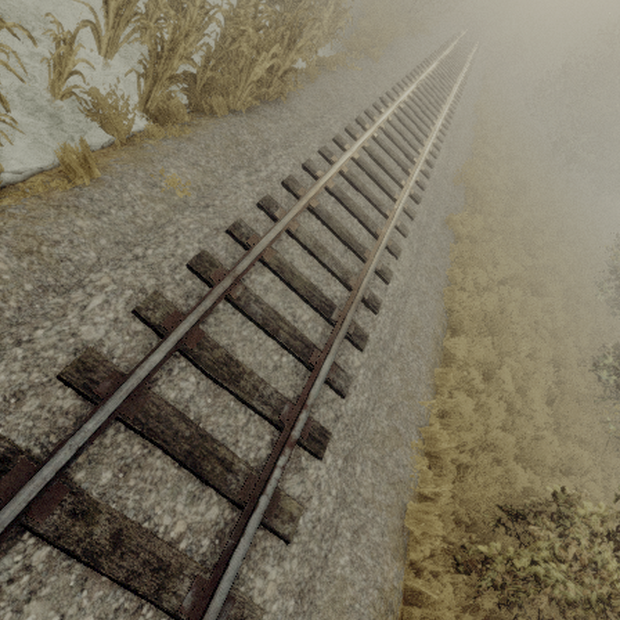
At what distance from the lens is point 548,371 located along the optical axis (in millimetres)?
11348

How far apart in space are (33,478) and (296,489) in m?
2.35

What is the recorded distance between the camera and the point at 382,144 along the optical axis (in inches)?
457

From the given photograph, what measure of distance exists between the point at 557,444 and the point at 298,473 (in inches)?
280

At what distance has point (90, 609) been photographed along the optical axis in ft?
9.43

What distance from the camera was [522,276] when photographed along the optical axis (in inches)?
550

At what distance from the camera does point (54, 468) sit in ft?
9.98

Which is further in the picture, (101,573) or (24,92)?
(24,92)

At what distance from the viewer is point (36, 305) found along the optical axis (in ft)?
13.3

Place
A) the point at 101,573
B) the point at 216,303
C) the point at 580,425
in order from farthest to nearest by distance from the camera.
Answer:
the point at 580,425 > the point at 216,303 > the point at 101,573

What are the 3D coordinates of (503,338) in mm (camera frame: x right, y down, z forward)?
(4552, 700, 10254)

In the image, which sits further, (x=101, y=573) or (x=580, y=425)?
(x=580, y=425)

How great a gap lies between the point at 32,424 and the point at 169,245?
2555 mm

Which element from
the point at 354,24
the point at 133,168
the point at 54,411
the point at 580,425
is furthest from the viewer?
the point at 354,24

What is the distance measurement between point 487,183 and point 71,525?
1858 centimetres

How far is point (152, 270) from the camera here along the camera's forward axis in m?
4.90

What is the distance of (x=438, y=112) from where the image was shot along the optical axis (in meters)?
17.9

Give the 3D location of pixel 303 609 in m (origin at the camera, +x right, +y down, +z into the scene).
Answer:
(-0.05, 2.72, 3.78)

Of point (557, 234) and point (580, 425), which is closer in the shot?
point (580, 425)

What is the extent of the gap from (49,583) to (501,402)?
8279 millimetres

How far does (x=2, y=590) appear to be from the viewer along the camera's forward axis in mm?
2686

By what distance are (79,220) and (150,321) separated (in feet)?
4.69
